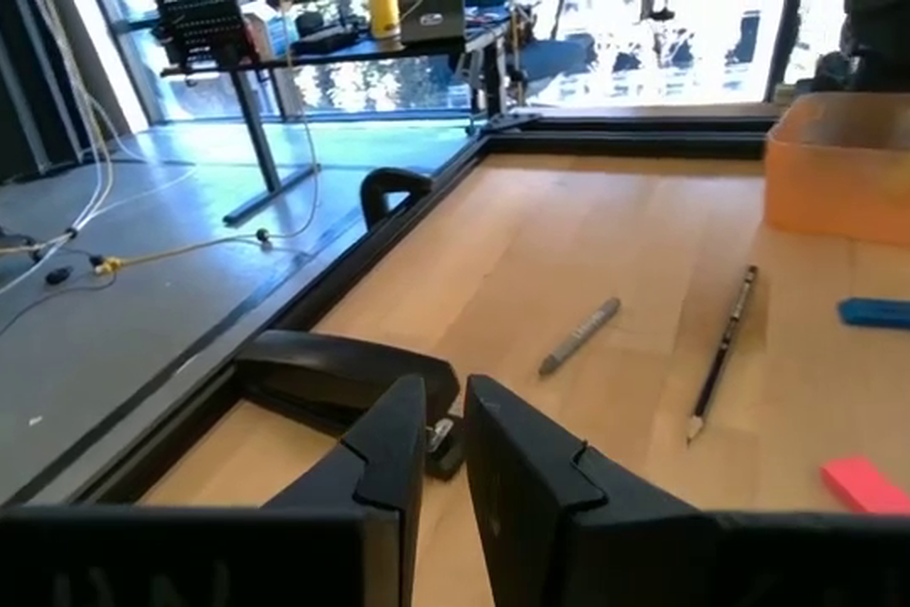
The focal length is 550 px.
Operator: How far into the scene is the red eraser, counting from the camera? Use inches. Just the number.
Robot: 9.2
Operator: Tell me how to nudge the arm so it's aiming right at the red eraser. Use inches. Just the number. Count left and up as positive.
Robot: [-7.5, -3.8]
